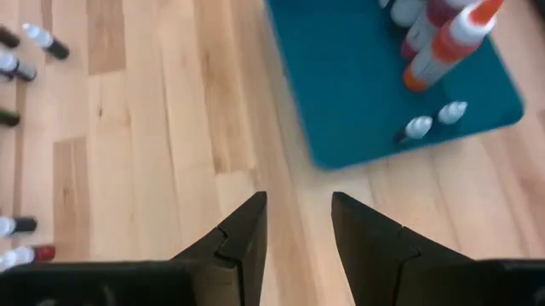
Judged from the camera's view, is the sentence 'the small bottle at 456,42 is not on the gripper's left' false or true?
true

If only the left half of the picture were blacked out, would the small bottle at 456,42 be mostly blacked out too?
no

